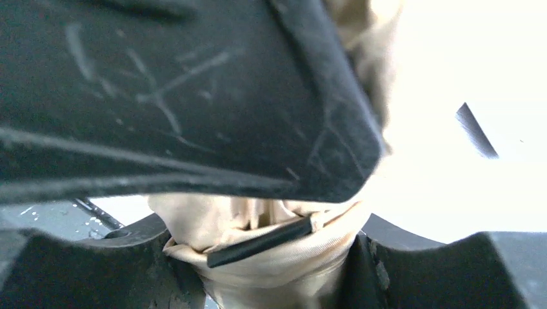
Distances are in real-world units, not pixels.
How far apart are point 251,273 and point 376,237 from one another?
0.035m

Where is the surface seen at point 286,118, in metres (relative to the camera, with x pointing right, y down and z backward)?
(0.002, -0.006, -0.043)

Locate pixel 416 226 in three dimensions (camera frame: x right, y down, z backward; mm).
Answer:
(185, 94, -364)

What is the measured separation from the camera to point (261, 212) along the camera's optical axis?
0.221 ft

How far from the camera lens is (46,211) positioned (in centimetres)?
28.4

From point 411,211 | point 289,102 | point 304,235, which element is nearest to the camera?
point 289,102

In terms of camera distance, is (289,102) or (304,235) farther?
(304,235)

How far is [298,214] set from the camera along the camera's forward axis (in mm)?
68

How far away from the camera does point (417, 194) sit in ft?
1.219

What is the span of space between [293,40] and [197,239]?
2.23 inches

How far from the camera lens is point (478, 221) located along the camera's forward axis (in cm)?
38.3

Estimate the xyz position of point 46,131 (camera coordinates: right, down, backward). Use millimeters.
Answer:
(-27, -3, -33)

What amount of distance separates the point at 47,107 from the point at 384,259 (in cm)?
6.6

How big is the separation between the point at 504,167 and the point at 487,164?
2.9 cm

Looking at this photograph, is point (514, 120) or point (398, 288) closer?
point (398, 288)

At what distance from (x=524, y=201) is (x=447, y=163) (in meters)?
0.136

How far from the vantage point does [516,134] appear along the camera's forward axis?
41.1cm

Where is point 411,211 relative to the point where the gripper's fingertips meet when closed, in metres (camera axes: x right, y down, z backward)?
(0.183, 0.057, -0.216)

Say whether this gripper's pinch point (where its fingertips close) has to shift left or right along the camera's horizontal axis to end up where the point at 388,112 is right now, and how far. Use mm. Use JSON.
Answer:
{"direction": "right", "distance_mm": 24}

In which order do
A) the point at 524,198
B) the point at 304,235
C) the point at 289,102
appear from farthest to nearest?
the point at 524,198 > the point at 304,235 > the point at 289,102

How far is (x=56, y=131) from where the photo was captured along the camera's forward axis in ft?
0.109

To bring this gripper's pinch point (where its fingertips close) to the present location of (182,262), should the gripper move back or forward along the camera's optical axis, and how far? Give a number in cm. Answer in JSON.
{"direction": "back", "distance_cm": 6.2}

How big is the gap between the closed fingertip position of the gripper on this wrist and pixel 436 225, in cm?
31.9

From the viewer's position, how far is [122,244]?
61 mm

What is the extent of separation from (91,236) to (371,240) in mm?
313

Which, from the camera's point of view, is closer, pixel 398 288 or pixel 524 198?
pixel 398 288

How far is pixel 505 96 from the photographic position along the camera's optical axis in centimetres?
41.2
